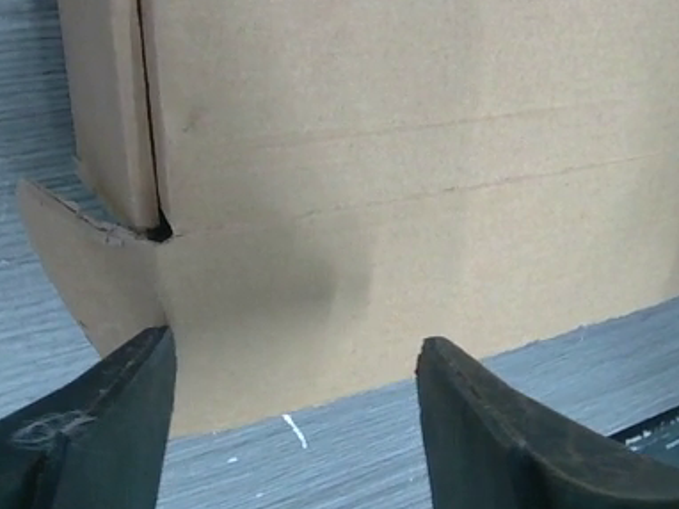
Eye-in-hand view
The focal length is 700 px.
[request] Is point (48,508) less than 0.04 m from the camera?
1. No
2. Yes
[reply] 1
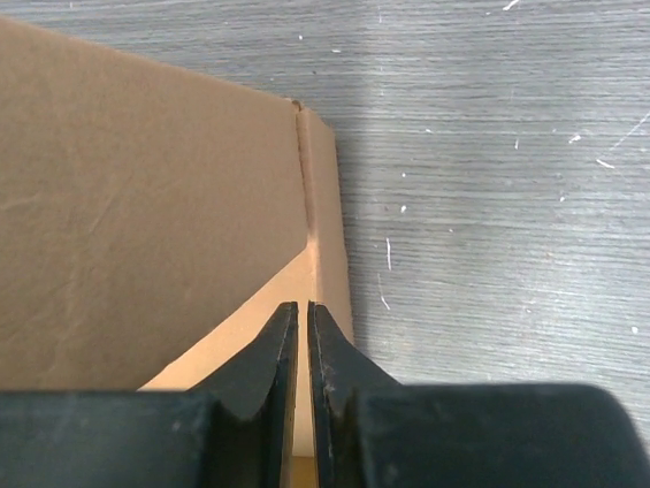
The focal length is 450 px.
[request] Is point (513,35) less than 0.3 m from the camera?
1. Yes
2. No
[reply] 1
